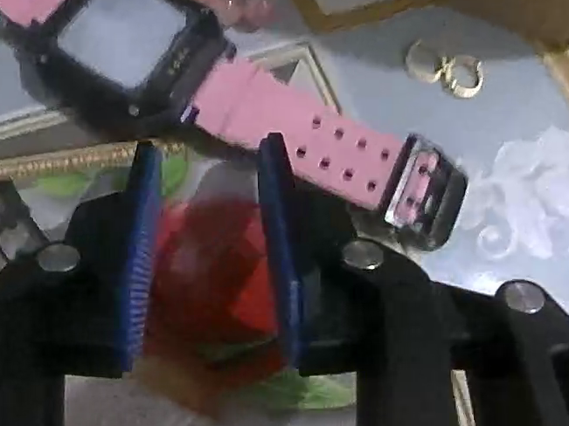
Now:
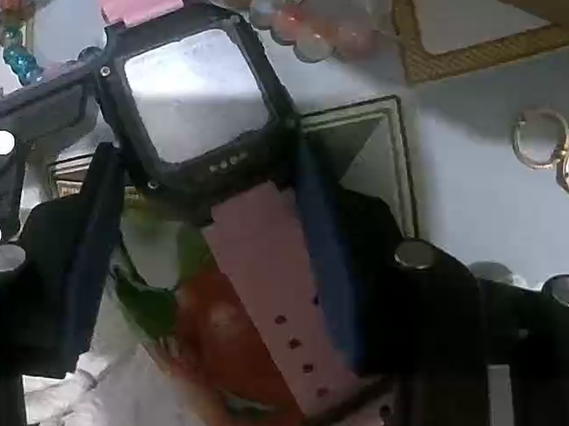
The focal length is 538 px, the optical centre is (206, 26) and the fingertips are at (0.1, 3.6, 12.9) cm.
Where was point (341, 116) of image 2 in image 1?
[267, 59]
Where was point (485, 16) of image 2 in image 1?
out of view
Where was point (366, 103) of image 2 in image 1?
[284, 49]
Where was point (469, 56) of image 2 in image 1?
[355, 14]
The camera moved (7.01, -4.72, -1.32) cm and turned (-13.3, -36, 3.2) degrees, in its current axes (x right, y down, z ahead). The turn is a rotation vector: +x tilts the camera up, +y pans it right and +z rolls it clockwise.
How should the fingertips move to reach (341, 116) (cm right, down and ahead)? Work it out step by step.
Match in image 1: (267, 59)
Lens distortion: small
Without the rotation = (267, 59) rotated by (13.3, 36, -3.2) degrees = (704, -100)
Parallax in x = 704 - 341 = 363 px
Pixels from centre = 704 - 206 = 498 px
Depth = (focal length · move right - pixels from centre · move ahead) / parallax = (538 · 7.01 - 498 · (-1.32)) / 363 = (3771.38 - (-657.36)) / 363 = 4428.74 / 363 = 12.2 cm
Right of the camera ≈ 3.2 cm
Down from the camera ≈ 2.1 cm
Offset = (right, down, depth) - fingertips = (3.2, 2.1, 12.2) - (0.1, 3.6, 12.9) = (3.1, -1.5, -0.7) cm
Would the fingertips close on that exact spot? maybe
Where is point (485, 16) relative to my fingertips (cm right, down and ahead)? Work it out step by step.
Match in image 1: out of view, so can't triangulate
Depth ≈ 11.3 cm
Right of the camera ≈ 6.5 cm
Down from the camera ≈ -0.2 cm
Offset = (right, down, depth) - fingertips = (6.5, -0.2, 11.3) - (0.1, 3.6, 12.9) = (6.4, -3.8, -1.6) cm
Would the fingertips close on that exact spot? no
